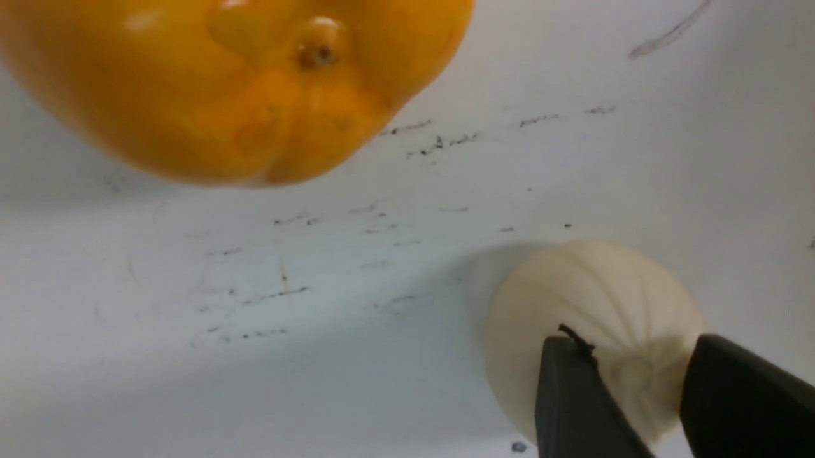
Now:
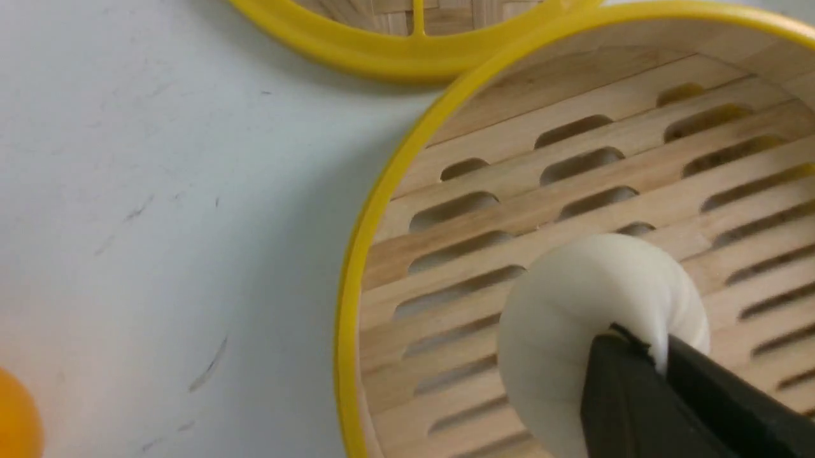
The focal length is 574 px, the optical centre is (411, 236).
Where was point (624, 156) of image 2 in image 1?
out of view
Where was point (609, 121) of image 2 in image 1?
out of view
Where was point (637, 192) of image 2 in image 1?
out of view
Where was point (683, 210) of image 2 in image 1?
out of view
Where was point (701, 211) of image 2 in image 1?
out of view
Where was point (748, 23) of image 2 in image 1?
out of view
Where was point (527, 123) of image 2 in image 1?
out of view
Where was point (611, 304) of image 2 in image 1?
moved
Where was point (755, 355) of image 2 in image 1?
out of view
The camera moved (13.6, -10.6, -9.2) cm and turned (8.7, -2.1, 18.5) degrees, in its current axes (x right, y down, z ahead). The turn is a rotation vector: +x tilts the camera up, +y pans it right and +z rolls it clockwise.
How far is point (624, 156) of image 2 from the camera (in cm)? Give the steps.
Match in image 1: out of view, so can't triangulate
Estimated depth ≈ 21.7 cm
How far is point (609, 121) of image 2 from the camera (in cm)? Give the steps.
Match in image 1: out of view, so can't triangulate
Estimated depth ≈ 21.7 cm
